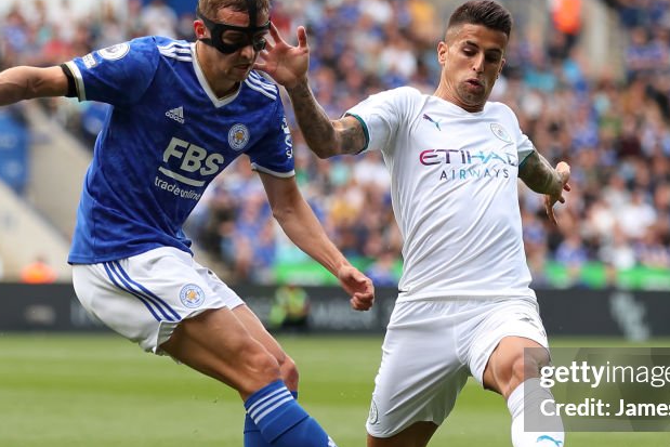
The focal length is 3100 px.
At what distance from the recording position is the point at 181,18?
63.3 m

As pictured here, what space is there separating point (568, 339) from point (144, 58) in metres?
44.9

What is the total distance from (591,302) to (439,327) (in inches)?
1801

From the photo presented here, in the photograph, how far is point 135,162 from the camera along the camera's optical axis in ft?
43.5

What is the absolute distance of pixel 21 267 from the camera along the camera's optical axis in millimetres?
57696

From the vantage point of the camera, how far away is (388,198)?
6198 centimetres

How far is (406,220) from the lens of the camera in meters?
14.8

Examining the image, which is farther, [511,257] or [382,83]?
[382,83]

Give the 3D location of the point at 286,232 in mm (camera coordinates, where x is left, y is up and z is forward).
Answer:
(227, -41, 14496)

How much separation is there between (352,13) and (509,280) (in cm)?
5253

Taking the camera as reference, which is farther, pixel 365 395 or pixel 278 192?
pixel 365 395

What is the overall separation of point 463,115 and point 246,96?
175cm

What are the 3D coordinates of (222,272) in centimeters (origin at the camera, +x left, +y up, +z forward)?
(212, -92, 5841)

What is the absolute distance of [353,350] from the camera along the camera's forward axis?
5039 centimetres

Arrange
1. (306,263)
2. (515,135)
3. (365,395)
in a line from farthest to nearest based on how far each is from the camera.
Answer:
(306,263), (365,395), (515,135)

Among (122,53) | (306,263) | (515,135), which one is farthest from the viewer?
(306,263)

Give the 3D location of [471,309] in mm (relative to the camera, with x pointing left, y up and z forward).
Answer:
(-621, -390, 14117)

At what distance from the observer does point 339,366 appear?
139 feet

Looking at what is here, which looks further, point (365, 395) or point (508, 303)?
point (365, 395)

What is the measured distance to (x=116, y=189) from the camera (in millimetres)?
13274

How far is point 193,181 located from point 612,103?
56377mm

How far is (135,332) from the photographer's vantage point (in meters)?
13.2

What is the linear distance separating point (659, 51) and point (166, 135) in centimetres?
6061
